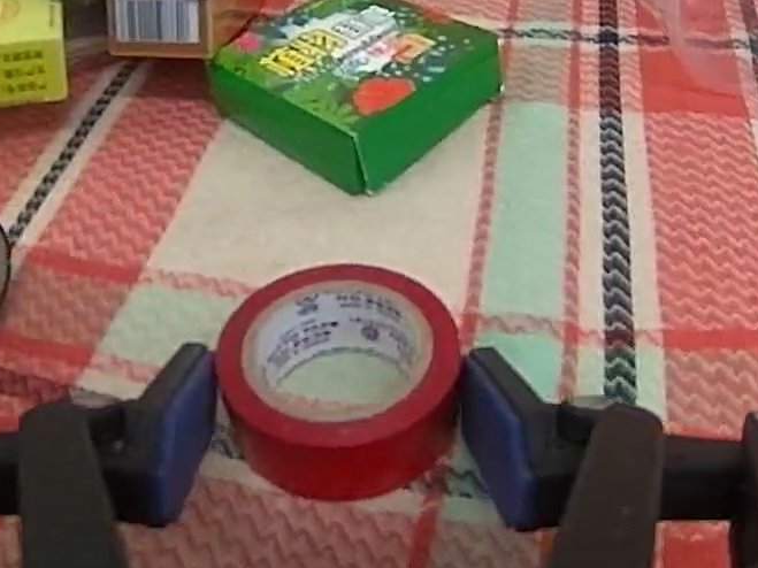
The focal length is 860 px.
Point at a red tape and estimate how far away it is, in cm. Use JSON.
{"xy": [321, 451], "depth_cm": 13.1}
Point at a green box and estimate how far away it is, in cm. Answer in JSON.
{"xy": [353, 82], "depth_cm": 22.7}
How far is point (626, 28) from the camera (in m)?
0.27
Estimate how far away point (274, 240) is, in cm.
20.9
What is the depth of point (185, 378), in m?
0.12
